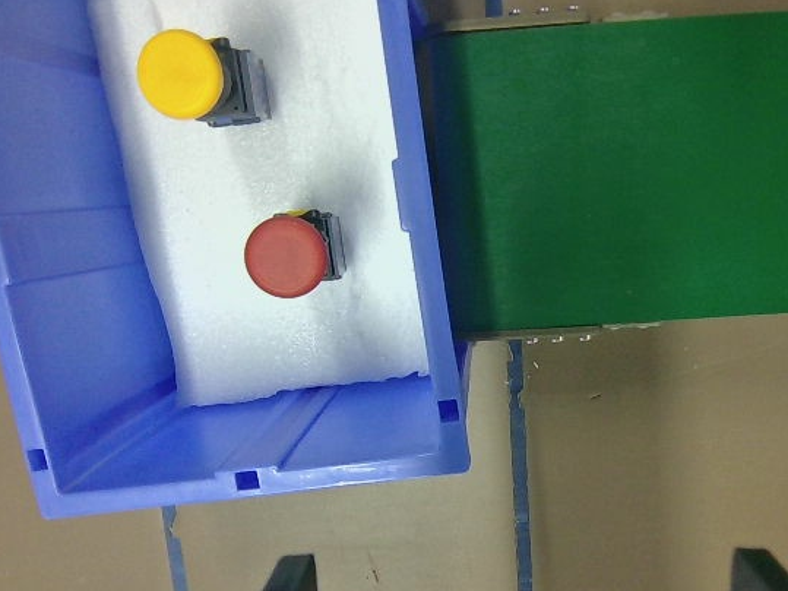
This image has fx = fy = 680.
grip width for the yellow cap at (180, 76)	1.5in
